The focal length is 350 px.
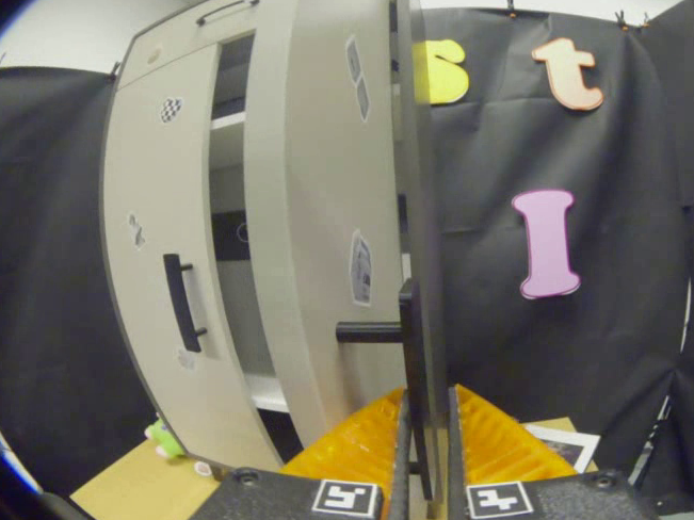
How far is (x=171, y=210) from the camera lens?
0.427 m

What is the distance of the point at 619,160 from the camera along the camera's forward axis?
0.684m

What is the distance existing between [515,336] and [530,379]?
6.63 inches

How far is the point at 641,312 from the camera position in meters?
0.695

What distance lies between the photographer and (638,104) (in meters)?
0.636

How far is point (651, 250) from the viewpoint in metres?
0.671

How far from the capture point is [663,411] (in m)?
0.691

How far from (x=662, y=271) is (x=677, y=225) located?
168 mm

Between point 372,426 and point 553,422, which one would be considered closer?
point 372,426

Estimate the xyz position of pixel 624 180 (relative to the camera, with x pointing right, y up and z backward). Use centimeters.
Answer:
(74.3, 25.7, -68.4)

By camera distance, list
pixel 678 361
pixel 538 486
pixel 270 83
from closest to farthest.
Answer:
pixel 538 486 → pixel 270 83 → pixel 678 361

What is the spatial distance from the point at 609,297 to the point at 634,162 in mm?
458

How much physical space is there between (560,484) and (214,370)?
48.8cm

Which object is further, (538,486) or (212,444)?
(212,444)

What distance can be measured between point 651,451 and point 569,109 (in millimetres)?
1448

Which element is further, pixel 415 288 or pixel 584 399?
pixel 584 399

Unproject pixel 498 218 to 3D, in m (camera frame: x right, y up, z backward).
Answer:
(0.381, 0.121, -0.799)

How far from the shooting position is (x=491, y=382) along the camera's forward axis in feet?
2.738

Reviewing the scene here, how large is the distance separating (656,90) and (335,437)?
124.2 cm

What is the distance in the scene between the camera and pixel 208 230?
0.420m

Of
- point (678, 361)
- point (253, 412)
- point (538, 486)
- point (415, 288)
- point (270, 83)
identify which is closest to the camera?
point (538, 486)

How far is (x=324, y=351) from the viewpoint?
0.128 metres

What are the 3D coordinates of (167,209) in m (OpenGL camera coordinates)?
(-0.257, 0.077, -0.429)
